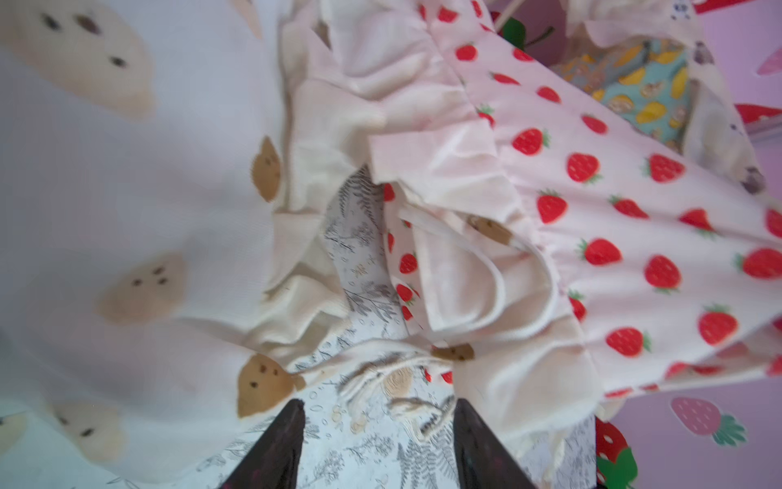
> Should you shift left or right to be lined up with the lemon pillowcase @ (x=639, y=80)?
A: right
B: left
A
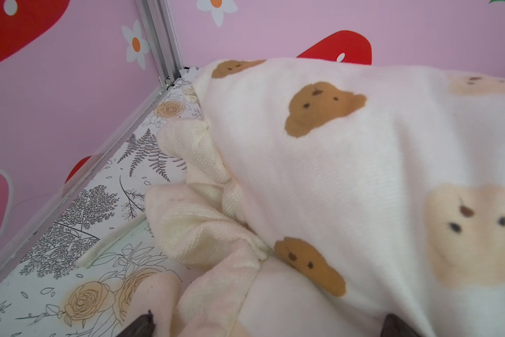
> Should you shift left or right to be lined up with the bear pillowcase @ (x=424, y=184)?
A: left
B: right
B
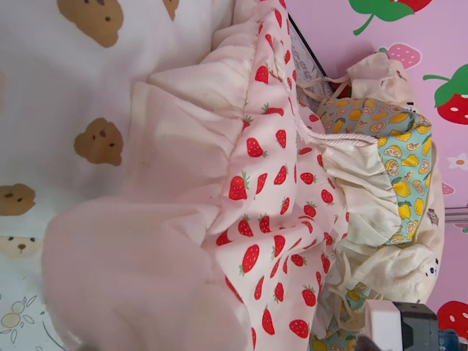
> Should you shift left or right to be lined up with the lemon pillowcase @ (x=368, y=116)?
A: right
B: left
A
